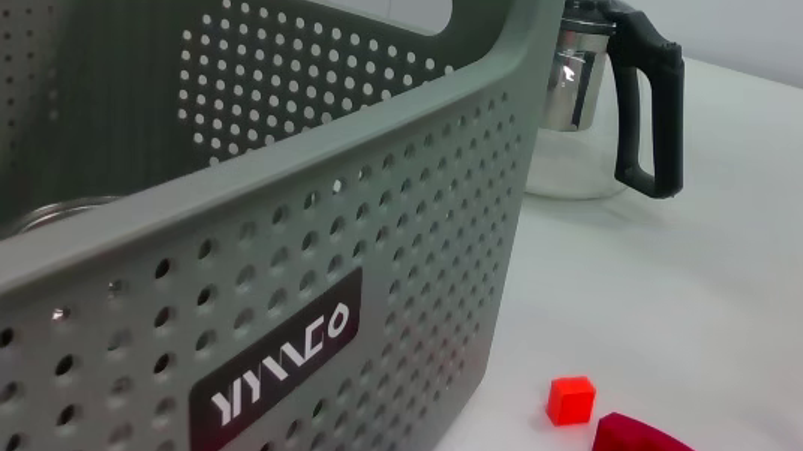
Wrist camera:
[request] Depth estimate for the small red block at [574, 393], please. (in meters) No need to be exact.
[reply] 0.36 meters.
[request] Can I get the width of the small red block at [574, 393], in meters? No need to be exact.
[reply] 0.02 meters.
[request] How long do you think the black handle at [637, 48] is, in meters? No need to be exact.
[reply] 0.11 meters.
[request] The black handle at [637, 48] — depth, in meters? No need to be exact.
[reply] 0.52 meters.
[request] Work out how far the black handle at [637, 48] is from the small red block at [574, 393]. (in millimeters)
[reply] 224 millimeters.
